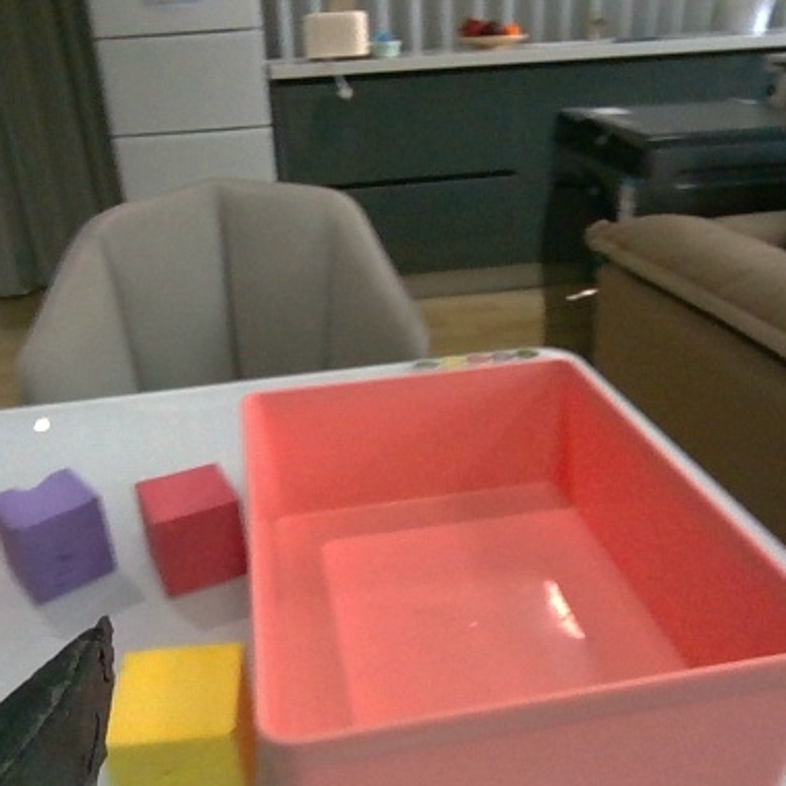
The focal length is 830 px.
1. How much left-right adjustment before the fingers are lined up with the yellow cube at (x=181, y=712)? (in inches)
3.5 in to the left to line up with the yellow cube at (x=181, y=712).
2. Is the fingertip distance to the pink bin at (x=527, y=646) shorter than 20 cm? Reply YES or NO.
NO
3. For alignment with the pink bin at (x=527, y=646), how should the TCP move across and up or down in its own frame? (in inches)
To line the gripper up with the pink bin at (x=527, y=646) in its own frame, it should move 3.7 in to the right and 10.9 in down.
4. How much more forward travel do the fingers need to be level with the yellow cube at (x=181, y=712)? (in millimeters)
Around 191 mm to go.
